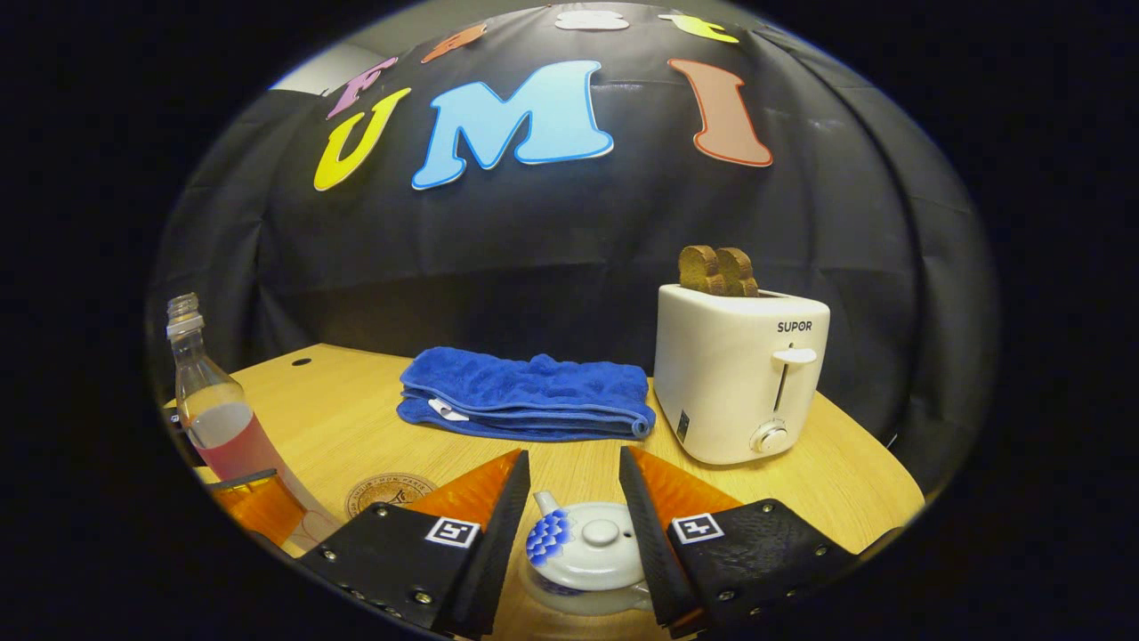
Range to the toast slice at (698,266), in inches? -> 10.3 inches.
